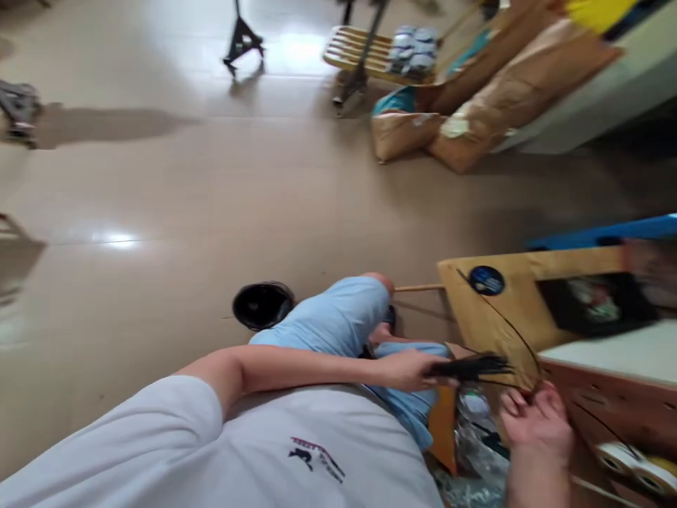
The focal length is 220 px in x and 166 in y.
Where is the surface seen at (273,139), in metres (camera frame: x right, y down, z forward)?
(-0.409, -0.934, 1.345)

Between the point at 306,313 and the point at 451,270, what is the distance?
379 millimetres

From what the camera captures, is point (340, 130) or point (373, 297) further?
point (340, 130)

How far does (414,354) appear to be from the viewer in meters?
0.391

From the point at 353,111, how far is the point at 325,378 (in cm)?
227.0

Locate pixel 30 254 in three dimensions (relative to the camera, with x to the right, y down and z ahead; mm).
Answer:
(-1701, 3, 962)

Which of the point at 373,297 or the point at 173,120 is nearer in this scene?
the point at 373,297

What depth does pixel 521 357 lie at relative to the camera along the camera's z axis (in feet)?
1.828

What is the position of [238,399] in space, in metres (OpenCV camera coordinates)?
(-0.143, 0.275, 0.289)

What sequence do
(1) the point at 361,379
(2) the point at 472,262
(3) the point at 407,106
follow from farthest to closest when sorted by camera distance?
(3) the point at 407,106, (2) the point at 472,262, (1) the point at 361,379

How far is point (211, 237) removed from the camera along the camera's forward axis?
1.185 metres

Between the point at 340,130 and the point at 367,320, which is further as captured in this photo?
the point at 340,130

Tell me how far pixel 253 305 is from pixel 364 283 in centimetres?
74.4

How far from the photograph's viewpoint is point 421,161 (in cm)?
181.5

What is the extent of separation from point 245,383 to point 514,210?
2336 millimetres

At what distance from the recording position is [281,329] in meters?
0.476

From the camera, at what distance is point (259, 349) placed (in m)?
0.335

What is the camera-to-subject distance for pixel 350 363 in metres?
0.365

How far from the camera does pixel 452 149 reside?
66.76 inches

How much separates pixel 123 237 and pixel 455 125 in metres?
2.200

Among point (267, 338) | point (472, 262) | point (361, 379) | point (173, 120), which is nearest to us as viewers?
point (361, 379)

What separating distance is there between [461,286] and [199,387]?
23.21 inches

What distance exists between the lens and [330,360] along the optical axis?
1.188ft
